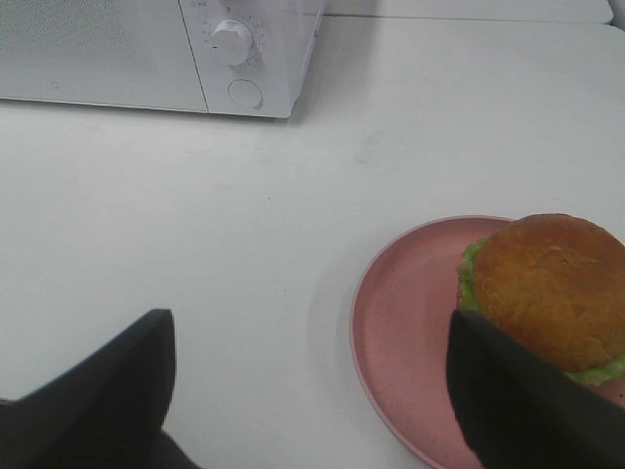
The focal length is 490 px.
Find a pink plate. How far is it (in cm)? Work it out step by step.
Location: (411, 322)
Opposite edges: (409, 449), (434, 221)
Apparent size = sqrt((434 - 409)^2 + (449 - 221)^2) = 229 px
Real size: about 17.7 cm
Distance = focal length * real size / apparent size = 490 * 17.7 / 229 = 37.9 cm
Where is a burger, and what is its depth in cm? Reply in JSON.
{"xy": [547, 294], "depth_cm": 26.4}
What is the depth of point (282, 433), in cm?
33.4
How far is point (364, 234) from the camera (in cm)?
43.8
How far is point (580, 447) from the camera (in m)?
0.069
